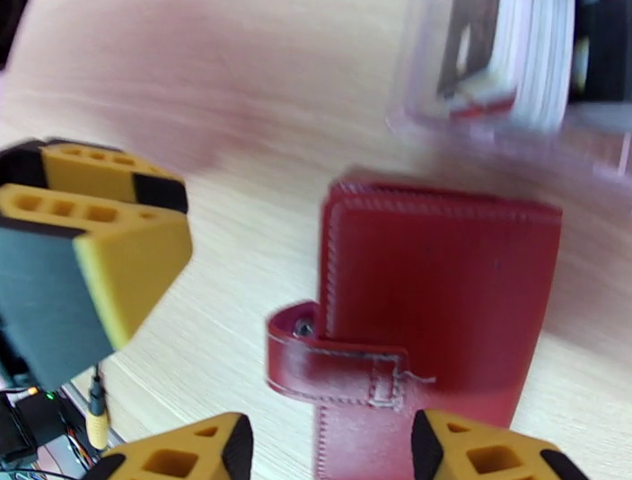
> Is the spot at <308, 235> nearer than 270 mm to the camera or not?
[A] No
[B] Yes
[B]
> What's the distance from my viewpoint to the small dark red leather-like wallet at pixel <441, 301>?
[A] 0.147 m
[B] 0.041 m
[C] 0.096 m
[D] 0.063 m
[C]
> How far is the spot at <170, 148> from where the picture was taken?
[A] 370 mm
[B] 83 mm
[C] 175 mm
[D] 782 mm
[C]
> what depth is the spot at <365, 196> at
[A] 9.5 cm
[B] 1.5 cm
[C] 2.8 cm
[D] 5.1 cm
[A]
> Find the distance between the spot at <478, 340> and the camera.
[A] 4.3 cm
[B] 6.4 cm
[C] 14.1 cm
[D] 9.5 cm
[D]
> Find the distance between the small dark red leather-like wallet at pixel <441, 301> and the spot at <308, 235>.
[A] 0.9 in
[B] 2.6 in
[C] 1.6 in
[B]
